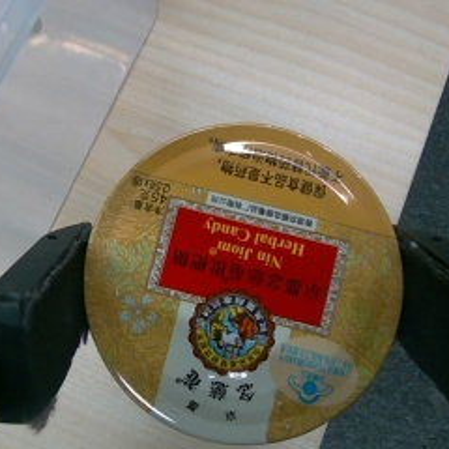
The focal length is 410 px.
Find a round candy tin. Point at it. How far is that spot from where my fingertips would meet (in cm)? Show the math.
Where the fingertips would meet: at (235, 247), depth ~ 11.2 cm
Round candy tin: at (244, 270), depth ~ 7.7 cm
Forward = object depth - fingertip depth = 7.7 - 11.2 = -3.5 cm
Right of the fingertips ~ -0.1 cm
Down from the fingertips ~ 0.2 cm
Straight-line distance = sqrt(forward**2 + right**2 + down**2) = sqrt((-3.5)**2 + (-0.1)**2 + 0.2**2) = 3.5 cm
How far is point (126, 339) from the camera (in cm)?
7.6
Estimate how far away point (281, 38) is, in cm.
20.9
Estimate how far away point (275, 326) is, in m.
0.08
